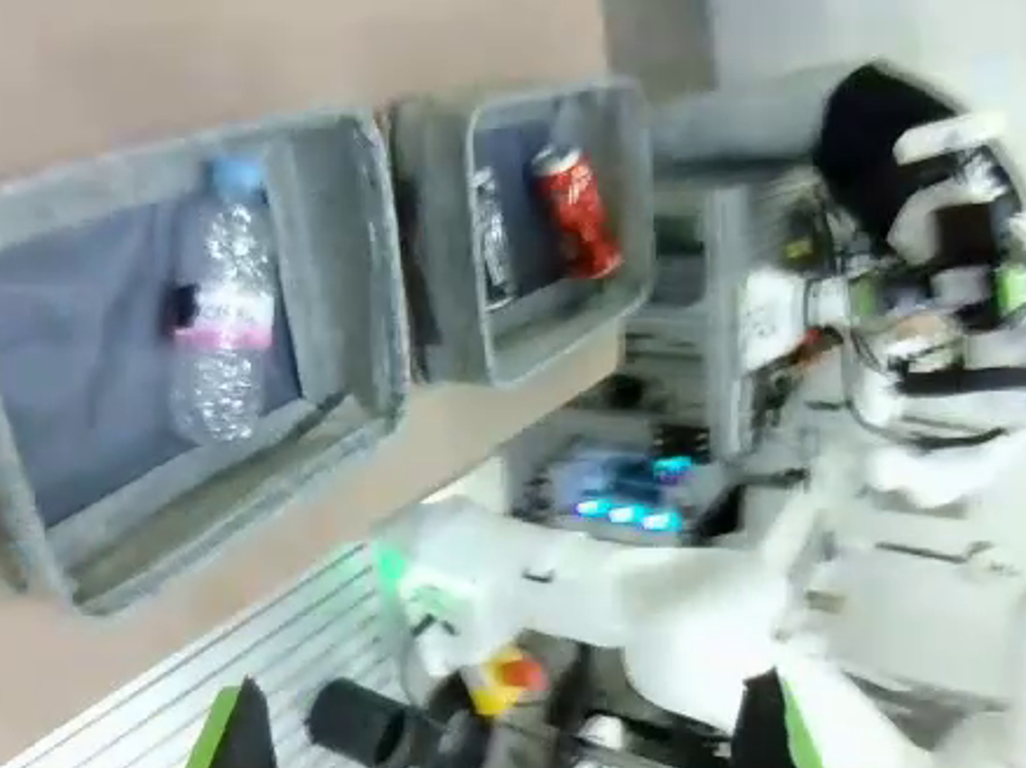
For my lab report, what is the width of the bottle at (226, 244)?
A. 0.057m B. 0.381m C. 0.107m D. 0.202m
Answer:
A
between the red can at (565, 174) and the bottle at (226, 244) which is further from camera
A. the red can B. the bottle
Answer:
A
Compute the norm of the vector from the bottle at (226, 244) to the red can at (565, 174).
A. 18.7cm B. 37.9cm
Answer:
B
